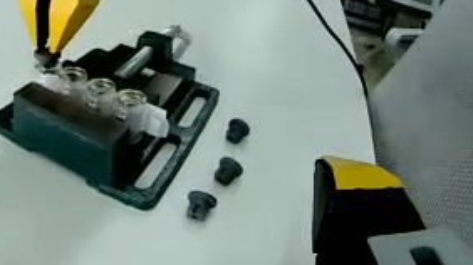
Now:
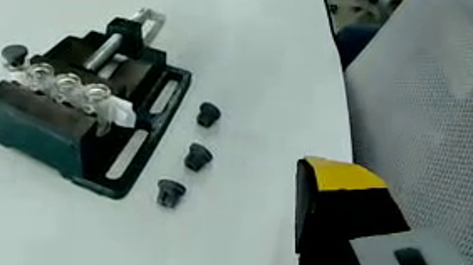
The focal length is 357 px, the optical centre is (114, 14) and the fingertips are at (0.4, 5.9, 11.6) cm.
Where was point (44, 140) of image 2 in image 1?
[72, 144]
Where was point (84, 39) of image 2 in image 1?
[112, 52]
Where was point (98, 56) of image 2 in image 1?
[128, 66]
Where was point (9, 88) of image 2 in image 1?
[38, 89]
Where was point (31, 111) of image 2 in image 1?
[61, 113]
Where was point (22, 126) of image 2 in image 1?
[50, 129]
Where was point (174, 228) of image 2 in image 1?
[203, 238]
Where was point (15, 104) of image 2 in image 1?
[45, 106]
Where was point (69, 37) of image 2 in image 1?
[97, 49]
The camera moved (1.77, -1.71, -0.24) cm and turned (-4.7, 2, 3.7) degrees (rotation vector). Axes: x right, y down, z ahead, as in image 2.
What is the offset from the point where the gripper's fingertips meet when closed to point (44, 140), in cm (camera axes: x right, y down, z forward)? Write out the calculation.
Match in image 1: (72, 144)
Lens distortion: too large to triangulate
Depth ~ 21.7 cm
Right of the camera ~ -4.5 cm
Down from the camera ~ 8.1 cm
Offset = (right, down, depth) - fingertips = (-4.5, 8.1, 21.7) - (0.4, 5.9, 11.6) = (-4.9, 2.2, 10.1) cm
Would closing now pinch that exact spot? no
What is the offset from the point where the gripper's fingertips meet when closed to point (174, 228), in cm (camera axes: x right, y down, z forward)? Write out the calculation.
Match in image 1: (203, 238)
Lens distortion: too large to triangulate
Depth ~ 19.0 cm
Right of the camera ~ 3.8 cm
Down from the camera ~ 13.2 cm
Offset = (right, down, depth) - fingertips = (3.8, 13.2, 19.0) - (0.4, 5.9, 11.6) = (3.4, 7.3, 7.4) cm
Would closing now pinch that exact spot? no
